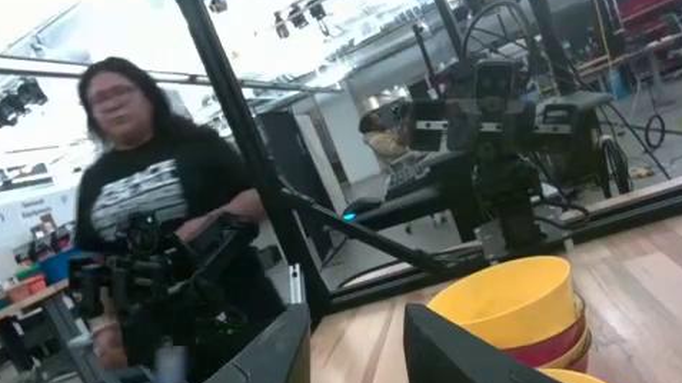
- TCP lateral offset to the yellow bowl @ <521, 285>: 6.9 inches to the right
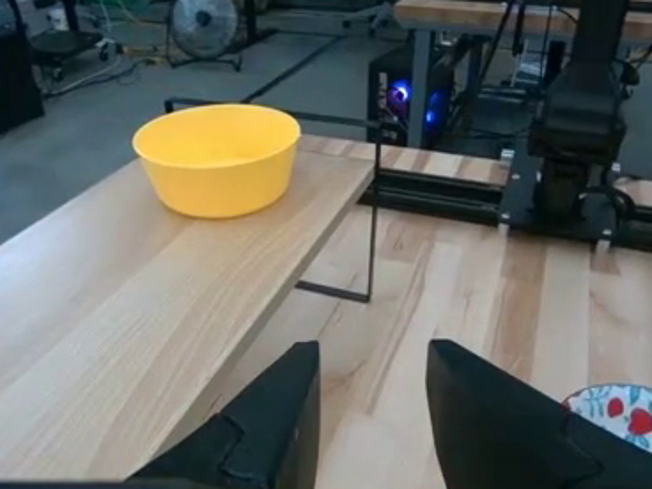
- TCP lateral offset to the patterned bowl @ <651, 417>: 8.2 inches to the right
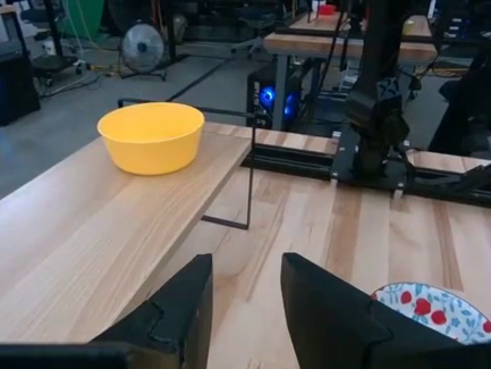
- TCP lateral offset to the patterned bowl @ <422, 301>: 8.2 inches to the right
